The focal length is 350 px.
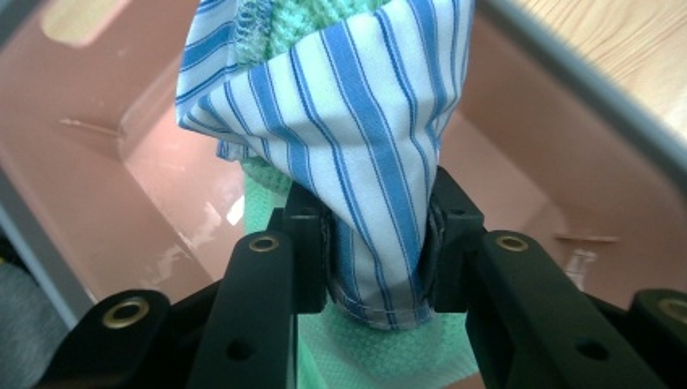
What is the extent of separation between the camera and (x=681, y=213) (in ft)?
0.359

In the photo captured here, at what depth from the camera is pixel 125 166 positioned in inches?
9.14

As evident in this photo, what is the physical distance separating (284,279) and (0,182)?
16.4cm

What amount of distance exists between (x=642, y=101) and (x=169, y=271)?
270 millimetres

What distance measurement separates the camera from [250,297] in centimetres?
6.2

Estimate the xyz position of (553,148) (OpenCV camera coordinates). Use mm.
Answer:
(90, -20, 150)

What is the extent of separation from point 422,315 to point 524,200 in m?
0.123

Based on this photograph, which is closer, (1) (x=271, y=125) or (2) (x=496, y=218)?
(1) (x=271, y=125)

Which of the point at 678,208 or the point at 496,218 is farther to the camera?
the point at 496,218

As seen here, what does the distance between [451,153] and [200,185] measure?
155 millimetres

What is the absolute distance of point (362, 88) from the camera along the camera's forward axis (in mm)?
70

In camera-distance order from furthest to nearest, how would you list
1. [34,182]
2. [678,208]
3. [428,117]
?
[34,182] > [678,208] > [428,117]

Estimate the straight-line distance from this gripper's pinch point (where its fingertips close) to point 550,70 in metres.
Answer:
0.076

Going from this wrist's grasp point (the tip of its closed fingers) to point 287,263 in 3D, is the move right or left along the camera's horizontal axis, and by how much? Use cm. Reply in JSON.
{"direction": "left", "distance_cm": 2.1}

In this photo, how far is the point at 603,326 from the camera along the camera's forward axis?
0.178ft

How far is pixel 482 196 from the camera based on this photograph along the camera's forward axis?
0.194 meters

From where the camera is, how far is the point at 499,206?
0.192 m

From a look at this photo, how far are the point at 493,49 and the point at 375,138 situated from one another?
0.301 feet

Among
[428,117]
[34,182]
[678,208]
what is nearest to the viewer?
[428,117]

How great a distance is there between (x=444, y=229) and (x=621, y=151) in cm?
8.1

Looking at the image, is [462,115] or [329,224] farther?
[462,115]

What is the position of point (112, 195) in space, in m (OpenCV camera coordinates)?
(-0.134, 0.000, 0.203)

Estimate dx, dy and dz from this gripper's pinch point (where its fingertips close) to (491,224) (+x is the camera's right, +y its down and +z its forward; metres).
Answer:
(0.071, 0.014, 0.081)

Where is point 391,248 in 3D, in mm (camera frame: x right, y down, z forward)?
(12, 13, 86)

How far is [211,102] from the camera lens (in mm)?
80

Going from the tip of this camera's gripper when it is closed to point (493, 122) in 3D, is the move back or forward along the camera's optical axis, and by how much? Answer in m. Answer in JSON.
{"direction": "forward", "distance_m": 0.066}

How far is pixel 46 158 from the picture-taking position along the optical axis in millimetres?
182
